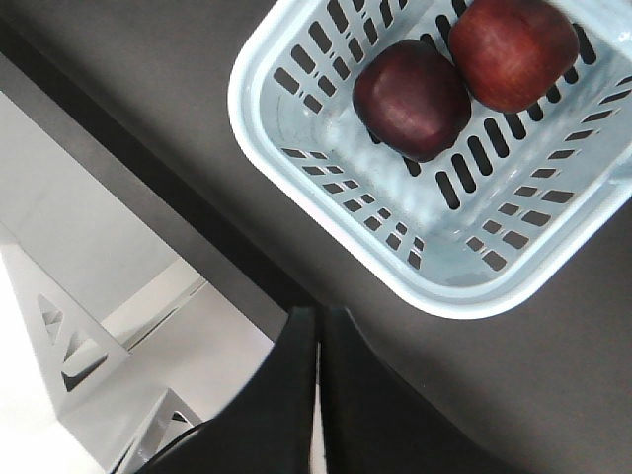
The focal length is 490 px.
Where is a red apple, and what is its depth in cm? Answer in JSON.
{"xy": [411, 98], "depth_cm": 33.2}
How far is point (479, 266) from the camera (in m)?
0.290
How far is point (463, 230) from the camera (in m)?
0.383
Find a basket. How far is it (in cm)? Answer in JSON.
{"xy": [466, 231], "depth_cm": 37.9}
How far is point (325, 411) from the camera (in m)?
0.101
